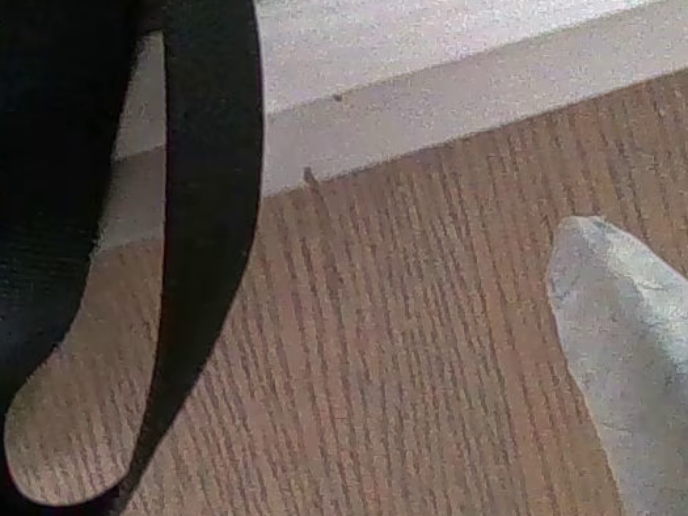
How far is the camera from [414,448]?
23.0 centimetres

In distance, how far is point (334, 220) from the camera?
0.699 ft

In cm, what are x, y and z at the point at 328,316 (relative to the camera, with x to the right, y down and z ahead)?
(-0.5, 1.4, 21.6)

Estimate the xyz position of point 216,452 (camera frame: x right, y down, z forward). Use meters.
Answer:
(-0.032, 0.048, 0.209)

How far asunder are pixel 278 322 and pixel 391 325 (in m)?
0.03

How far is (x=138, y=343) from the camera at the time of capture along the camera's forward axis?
0.638 ft

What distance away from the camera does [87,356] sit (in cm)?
19.2

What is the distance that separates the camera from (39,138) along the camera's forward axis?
0.453 feet

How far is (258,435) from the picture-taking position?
21.3cm

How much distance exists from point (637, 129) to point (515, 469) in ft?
0.32

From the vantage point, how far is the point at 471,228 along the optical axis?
0.23 m

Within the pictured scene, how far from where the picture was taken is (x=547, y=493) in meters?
0.25

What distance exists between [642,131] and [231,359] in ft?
0.42

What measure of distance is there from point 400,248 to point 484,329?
33 mm

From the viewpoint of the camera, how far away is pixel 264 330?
8.26 inches

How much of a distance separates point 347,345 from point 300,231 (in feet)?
0.11

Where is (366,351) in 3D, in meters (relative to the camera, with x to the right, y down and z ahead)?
(0.005, 0.024, 0.221)
